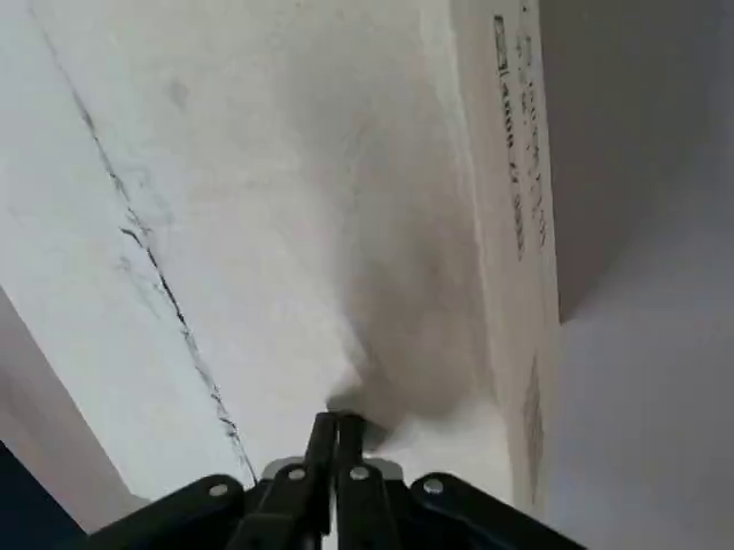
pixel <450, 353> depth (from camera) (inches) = 5.1
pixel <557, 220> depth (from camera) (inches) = 11.2
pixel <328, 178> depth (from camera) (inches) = 4.5
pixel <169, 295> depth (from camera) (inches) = 5.8
